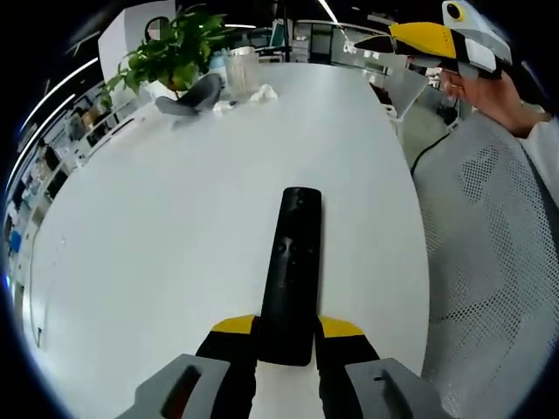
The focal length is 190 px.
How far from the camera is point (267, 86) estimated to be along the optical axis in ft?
1.137

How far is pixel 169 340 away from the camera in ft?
0.348

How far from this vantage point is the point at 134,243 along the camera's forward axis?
0.510ft

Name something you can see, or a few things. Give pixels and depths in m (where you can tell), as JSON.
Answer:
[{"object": "clear cup", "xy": [242, 70]}, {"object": "black remote control", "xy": [290, 271], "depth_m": 0.117}, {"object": "white mesh chair", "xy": [489, 253]}, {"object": "potted plant", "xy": [170, 48]}]

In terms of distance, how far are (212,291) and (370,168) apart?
0.226 metres

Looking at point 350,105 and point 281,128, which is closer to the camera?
point 281,128

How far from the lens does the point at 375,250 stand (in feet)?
0.501

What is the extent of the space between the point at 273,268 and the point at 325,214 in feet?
0.263

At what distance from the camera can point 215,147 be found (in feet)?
0.806

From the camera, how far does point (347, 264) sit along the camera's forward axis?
0.146m

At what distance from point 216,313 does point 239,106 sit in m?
0.409

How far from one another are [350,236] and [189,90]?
1.657 ft

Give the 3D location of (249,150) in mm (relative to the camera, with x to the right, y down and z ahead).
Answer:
(-54, -102, 236)

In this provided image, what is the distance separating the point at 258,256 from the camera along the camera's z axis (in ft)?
0.496

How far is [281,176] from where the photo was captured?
0.669ft

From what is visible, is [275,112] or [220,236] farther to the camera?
[275,112]

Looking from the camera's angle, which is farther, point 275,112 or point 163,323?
point 275,112

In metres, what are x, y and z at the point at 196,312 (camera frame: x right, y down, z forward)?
(-0.073, 0.071, 0.122)
